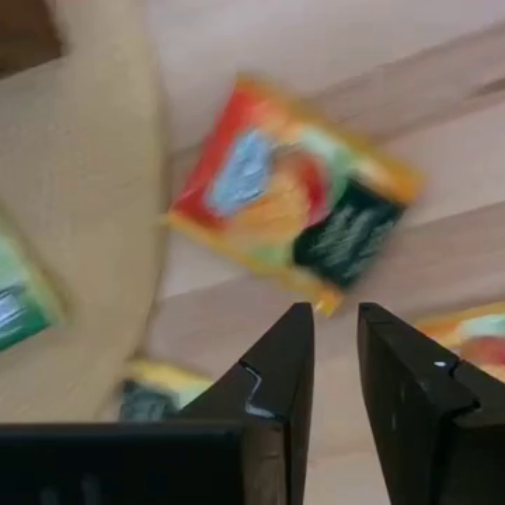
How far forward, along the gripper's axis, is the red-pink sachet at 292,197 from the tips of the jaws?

0.069 m

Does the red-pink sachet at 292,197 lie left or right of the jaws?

Left

